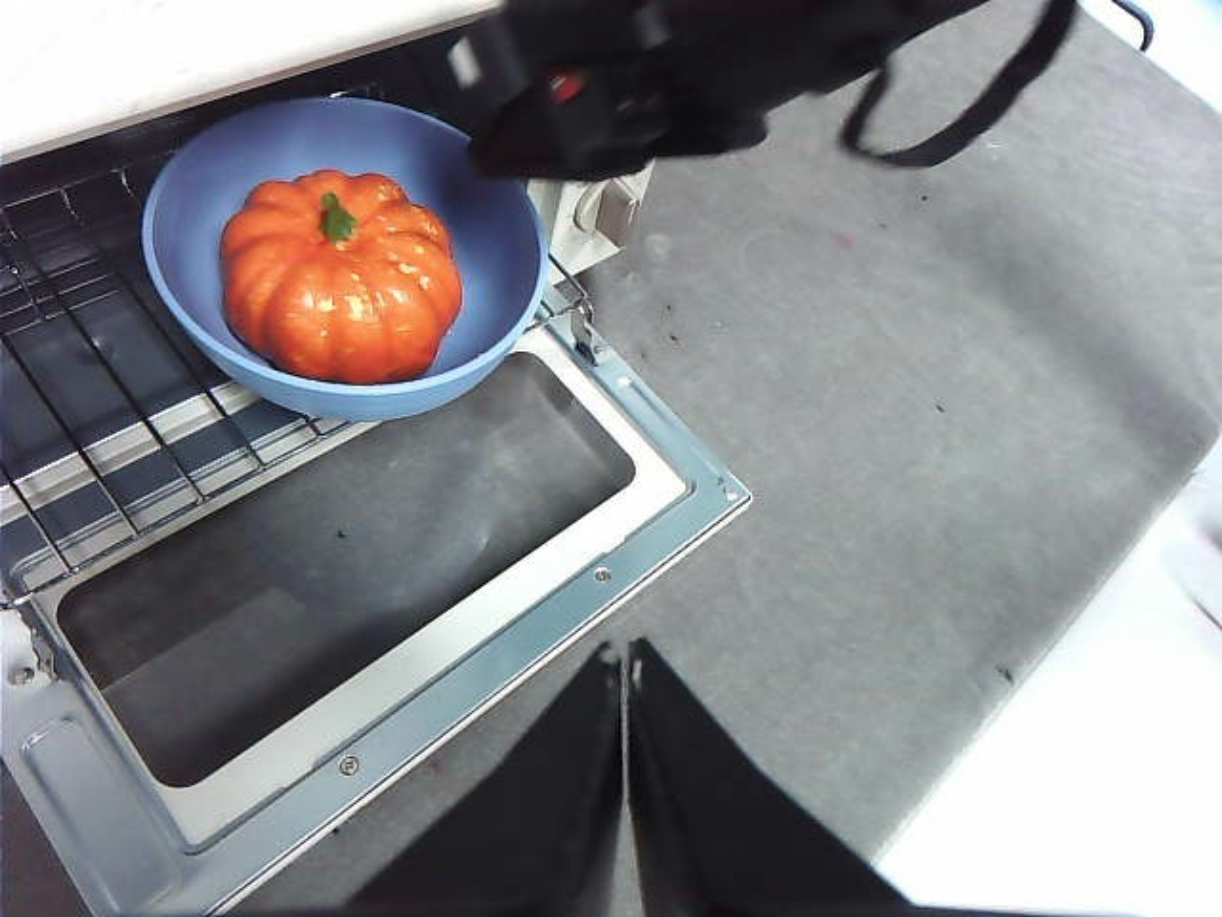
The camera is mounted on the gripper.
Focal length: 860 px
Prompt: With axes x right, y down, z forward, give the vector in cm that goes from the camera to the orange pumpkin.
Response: -9.6, -6.2, 29.4

